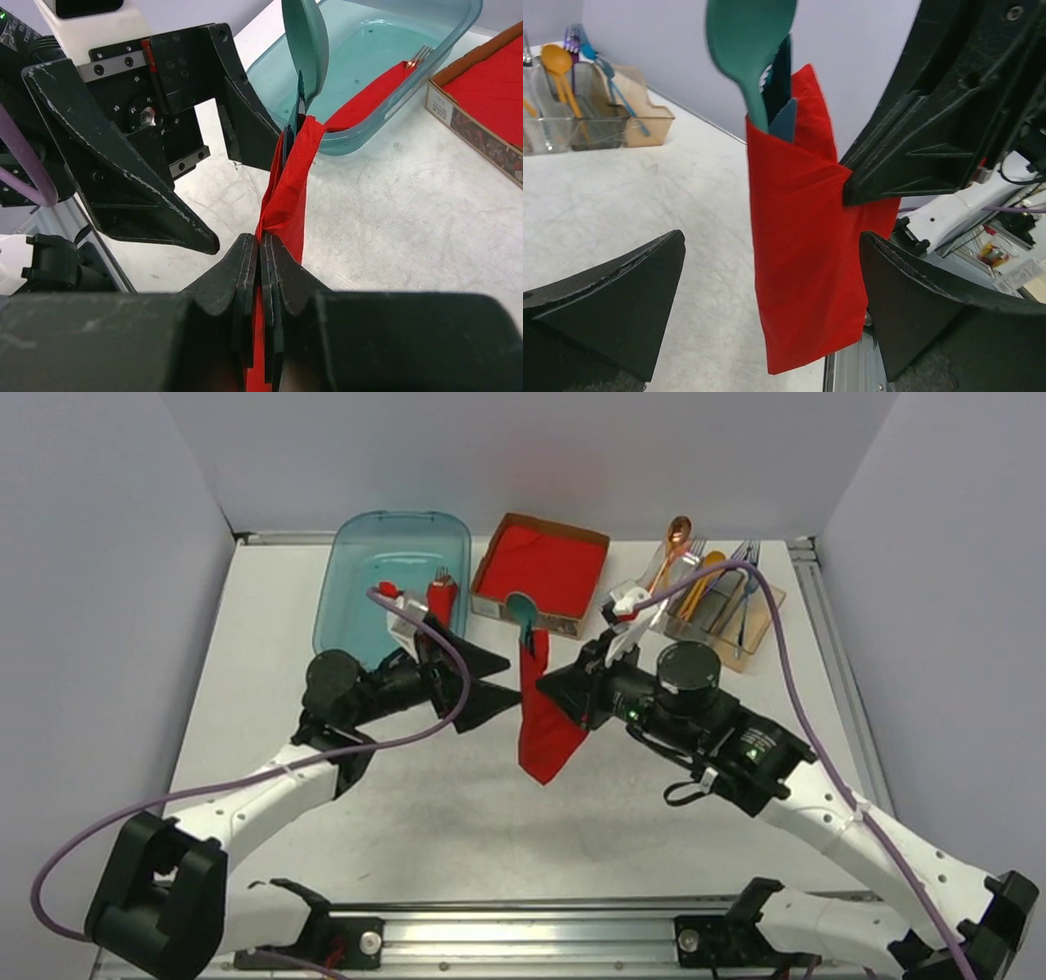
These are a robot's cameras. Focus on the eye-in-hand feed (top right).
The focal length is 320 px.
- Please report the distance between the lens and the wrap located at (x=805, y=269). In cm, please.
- 17.4 cm from the camera.
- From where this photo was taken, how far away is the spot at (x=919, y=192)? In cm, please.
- Roughly 18.0 cm from the viewpoint.
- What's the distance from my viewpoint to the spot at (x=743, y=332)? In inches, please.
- It's 16.4 in away.
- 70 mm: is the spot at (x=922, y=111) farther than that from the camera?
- Yep
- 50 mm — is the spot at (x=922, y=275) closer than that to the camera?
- Nope
